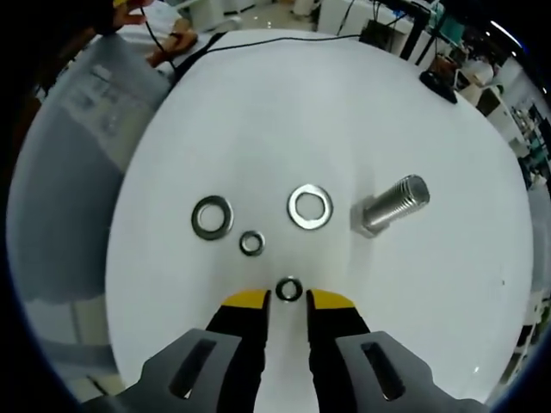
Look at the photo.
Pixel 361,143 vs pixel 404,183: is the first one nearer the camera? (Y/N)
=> N
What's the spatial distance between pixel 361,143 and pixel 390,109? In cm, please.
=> 8.7 centimetres
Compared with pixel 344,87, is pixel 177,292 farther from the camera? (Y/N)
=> N
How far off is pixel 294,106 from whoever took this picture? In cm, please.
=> 16.6 centimetres
